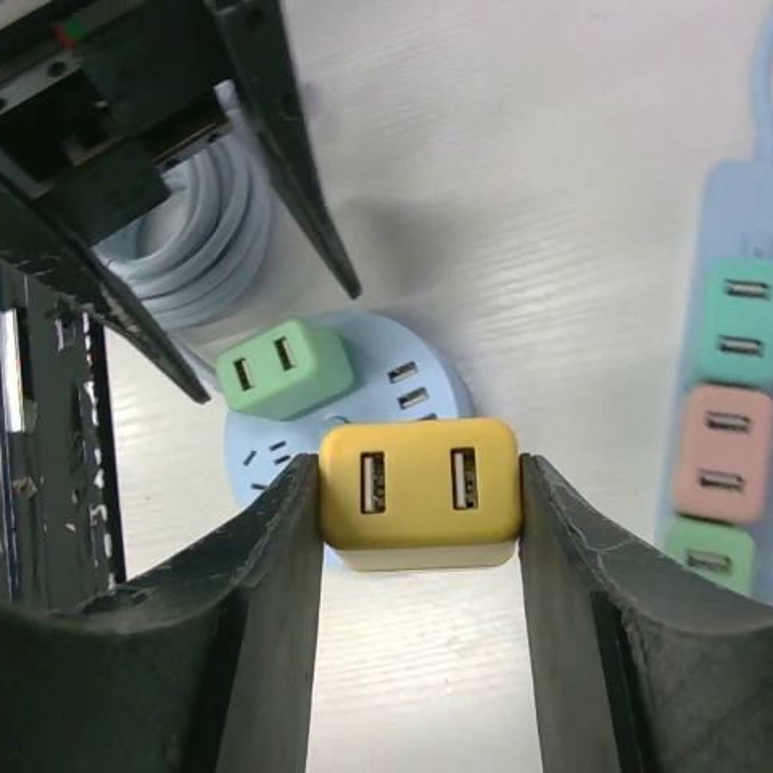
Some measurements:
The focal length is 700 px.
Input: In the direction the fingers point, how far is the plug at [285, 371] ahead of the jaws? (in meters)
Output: 0.083 m
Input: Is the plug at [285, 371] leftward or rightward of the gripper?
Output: Left
